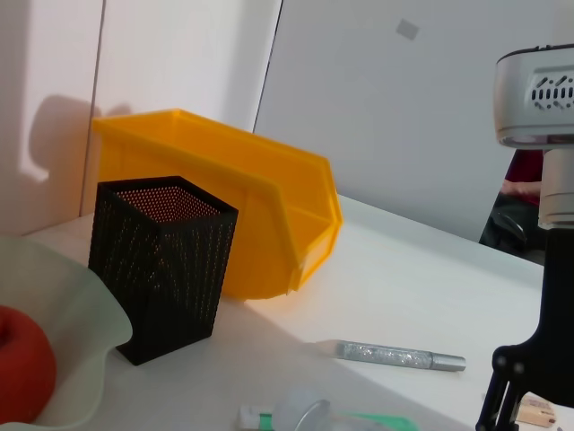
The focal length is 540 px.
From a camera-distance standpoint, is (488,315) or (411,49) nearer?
(488,315)

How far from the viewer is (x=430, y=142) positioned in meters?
0.822

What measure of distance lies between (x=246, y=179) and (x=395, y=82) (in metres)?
0.459

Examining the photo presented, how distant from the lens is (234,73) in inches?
30.87

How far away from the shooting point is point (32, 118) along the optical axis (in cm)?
46.9

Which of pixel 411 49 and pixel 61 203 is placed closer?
pixel 61 203

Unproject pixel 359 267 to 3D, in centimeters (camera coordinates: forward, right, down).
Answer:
(62.7, 9.0, 5.6)

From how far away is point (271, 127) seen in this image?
0.899 meters

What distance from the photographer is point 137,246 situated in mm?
356

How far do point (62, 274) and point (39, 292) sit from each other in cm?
1.9

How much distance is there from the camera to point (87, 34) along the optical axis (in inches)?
19.38

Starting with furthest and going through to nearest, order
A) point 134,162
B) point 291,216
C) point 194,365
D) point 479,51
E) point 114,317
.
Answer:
point 479,51, point 291,216, point 134,162, point 194,365, point 114,317

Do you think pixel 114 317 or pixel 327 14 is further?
pixel 327 14

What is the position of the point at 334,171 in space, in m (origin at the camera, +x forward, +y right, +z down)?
(0.885, 0.086, -0.077)

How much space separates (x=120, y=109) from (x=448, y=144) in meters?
0.481

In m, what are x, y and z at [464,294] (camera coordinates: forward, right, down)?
(0.627, 0.208, 0.087)

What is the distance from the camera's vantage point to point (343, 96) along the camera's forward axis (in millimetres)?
845

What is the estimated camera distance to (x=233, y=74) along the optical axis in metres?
0.782

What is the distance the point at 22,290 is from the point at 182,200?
0.418 feet

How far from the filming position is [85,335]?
1.104ft

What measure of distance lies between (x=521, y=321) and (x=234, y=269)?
333mm

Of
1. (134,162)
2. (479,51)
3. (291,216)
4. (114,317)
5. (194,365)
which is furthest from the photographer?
(479,51)

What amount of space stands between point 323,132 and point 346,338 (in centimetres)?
46.2
